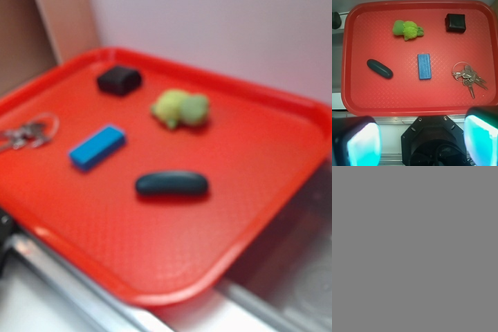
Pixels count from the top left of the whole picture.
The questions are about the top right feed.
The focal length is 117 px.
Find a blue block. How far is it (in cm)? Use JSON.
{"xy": [424, 65], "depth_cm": 28.7}
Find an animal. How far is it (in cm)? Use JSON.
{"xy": [407, 29], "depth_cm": 27.9}
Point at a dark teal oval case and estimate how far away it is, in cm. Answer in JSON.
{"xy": [380, 69], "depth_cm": 27.9}
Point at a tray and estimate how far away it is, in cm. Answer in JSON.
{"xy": [355, 99], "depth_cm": 28.9}
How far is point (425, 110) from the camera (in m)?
0.28
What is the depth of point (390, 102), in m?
0.29
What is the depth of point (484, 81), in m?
0.29
